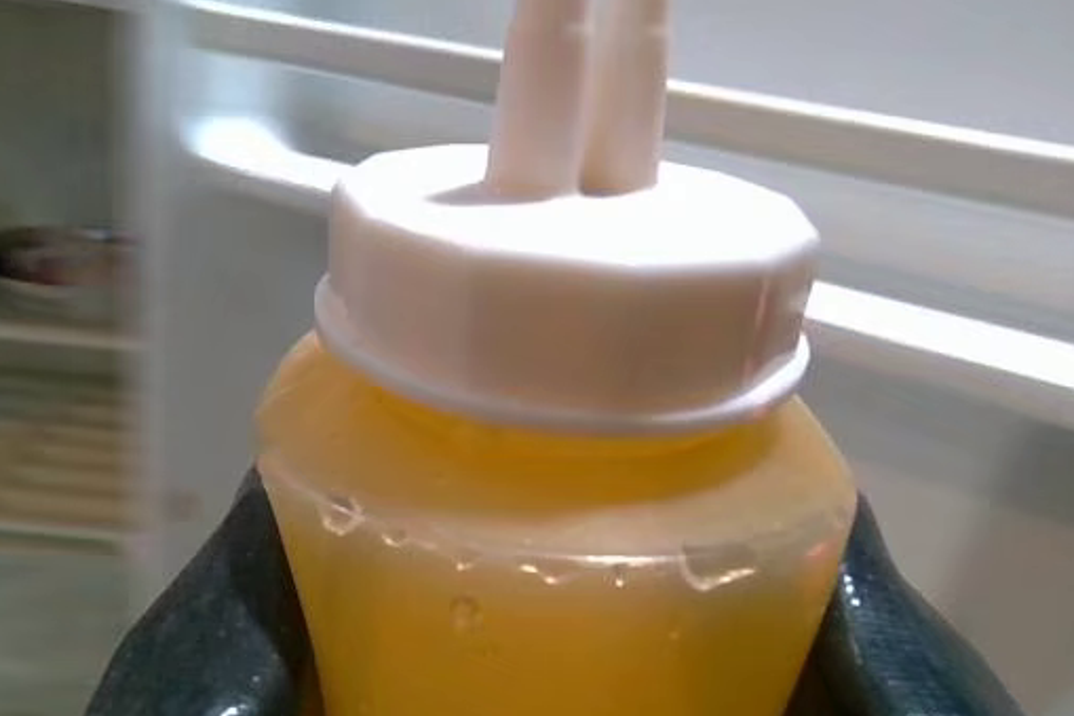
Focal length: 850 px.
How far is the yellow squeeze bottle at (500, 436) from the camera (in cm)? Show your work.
True size ≈ 3.9 cm
Edges: (263, 472), (791, 392)
Size in the image = √((791 − 263)² + (472 − 392)²) = 534 px
Depth = focal length × true size / size in the image = 850 × 3.9 / 534 = 6.2 cm
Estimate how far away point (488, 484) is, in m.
0.058
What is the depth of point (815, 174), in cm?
21.1
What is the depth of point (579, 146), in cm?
6.1
